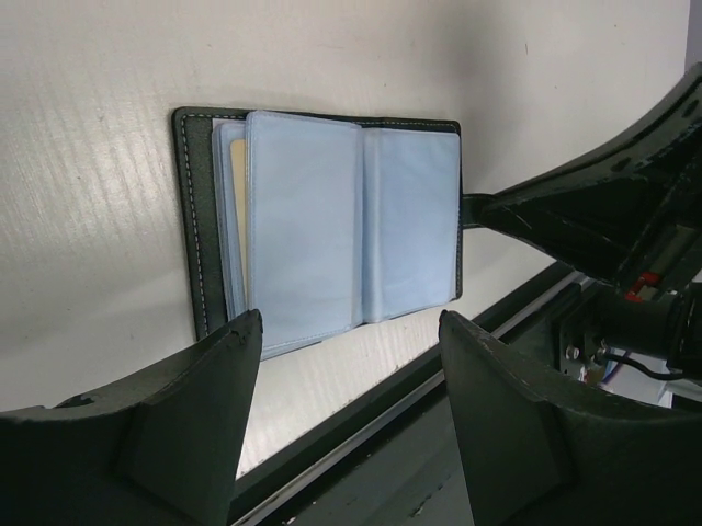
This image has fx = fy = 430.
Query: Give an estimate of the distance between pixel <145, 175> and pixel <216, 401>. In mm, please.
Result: 85
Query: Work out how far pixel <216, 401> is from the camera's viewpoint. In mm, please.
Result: 101
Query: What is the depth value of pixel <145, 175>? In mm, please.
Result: 144
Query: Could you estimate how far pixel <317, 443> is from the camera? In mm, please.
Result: 220
